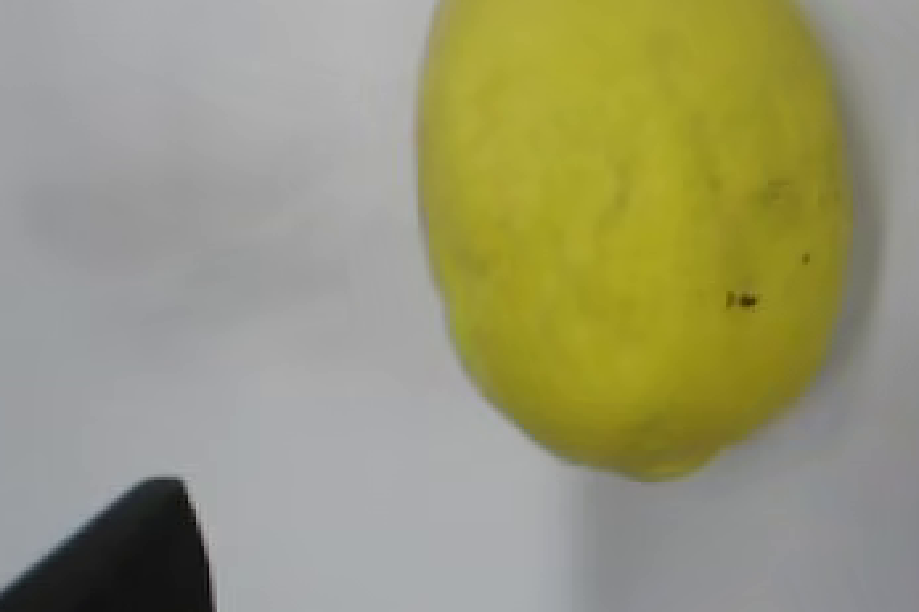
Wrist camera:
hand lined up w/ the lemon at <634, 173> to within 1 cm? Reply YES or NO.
NO.
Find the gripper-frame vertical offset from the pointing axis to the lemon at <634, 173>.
Up by 0.9 in.
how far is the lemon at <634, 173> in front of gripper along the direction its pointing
2.0 in.
